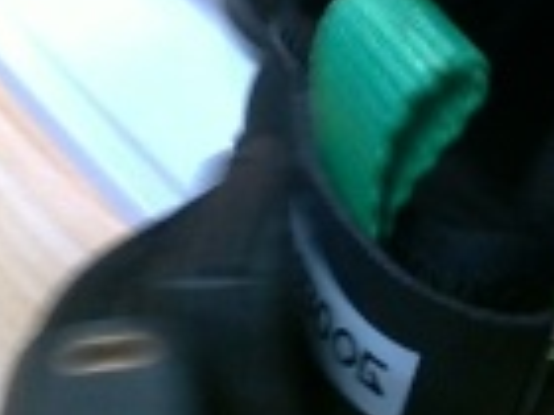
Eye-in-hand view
What's the distance to the surface at (132, 45) from the camera position, in mm? About 223 millimetres from the camera.
how about the surface at (5, 266), is it farther than 400 millimetres from the camera
Return a boolean. False
Report the depth value at the surface at (41, 100). Use mm. 208 millimetres or so.
Tell me the distance between the surface at (496, 393) and the surface at (421, 219). Use mm. Somewhere around 20 millimetres.
Give me the range from the camera to the surface at (53, 33). Use mm. Approximately 226 millimetres.
Estimate the distance from the camera to the surface at (421, 219). Use mm. Its depth is about 93 millimetres.
What's the distance from my viewpoint to the surface at (362, 389), in mm? Looks like 95 millimetres.
